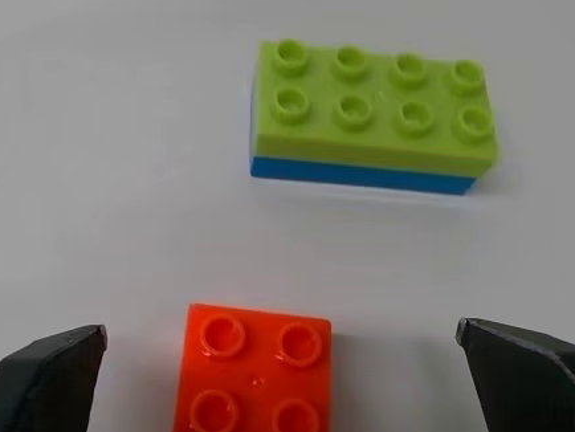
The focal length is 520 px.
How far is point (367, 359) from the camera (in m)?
0.118
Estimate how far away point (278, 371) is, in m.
0.099
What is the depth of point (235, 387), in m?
0.097
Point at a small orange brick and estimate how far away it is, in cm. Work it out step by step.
Pixel: (253, 387)
Endpoints: (179, 378), (330, 395)
Size in the image = √((330 − 179)² + (395 − 378)²) = 152 px
Real size ≈ 2.9 cm
Distance from the camera = focal length × real size ÷ size in the image = 520 × 2.9 ÷ 152 = 9.9 cm
